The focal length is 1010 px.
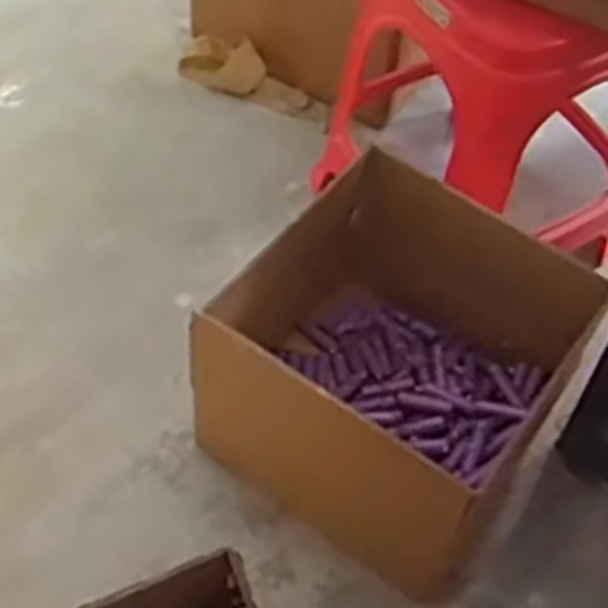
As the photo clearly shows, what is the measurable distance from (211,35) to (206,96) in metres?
0.14

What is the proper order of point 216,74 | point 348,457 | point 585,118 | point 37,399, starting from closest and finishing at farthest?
1. point 348,457
2. point 37,399
3. point 585,118
4. point 216,74

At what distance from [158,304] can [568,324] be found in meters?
0.58

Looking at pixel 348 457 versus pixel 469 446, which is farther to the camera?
pixel 469 446

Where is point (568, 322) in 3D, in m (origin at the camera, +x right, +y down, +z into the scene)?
(0.314, 0.021, 1.209)

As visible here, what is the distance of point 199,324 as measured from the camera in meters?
1.07

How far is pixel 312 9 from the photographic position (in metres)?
1.61

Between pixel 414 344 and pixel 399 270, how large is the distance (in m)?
0.10

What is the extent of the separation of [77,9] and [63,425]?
862 millimetres

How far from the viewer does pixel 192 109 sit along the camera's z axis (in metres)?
1.69

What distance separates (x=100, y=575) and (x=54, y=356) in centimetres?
32.6

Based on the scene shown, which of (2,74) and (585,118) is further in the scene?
(2,74)

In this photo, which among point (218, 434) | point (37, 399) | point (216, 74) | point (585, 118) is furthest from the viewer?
point (216, 74)

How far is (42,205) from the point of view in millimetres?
1515

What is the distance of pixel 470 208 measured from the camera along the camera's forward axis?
3.907 ft

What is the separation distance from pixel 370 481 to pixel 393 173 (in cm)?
37.0

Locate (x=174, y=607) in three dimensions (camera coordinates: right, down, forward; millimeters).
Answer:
(-118, 276, 962)

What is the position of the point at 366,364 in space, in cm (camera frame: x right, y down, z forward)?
(8.4, 8.1, 138.4)

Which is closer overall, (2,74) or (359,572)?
(359,572)

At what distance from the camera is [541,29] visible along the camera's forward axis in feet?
3.73

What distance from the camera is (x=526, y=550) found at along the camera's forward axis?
126.0 cm

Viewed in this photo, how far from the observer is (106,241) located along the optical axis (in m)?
1.50

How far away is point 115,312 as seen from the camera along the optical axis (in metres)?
1.45
